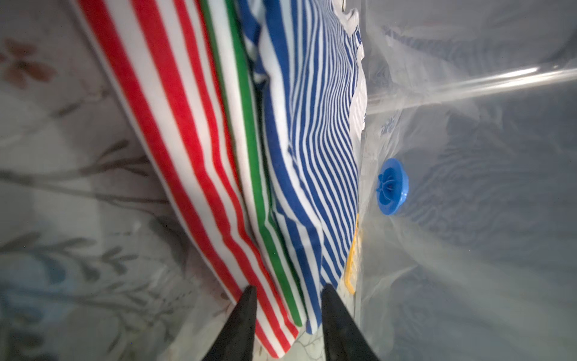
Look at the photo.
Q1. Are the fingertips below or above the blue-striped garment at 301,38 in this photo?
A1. The fingertips appear below the blue-striped garment at 301,38 in the photo.

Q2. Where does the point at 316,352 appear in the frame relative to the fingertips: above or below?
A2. In the frame, the point at 316,352 is below the fingertips.

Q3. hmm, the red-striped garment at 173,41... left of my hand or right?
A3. Left, no doubt.

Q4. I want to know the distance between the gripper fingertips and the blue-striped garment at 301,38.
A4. Distance is 10.2 cm.

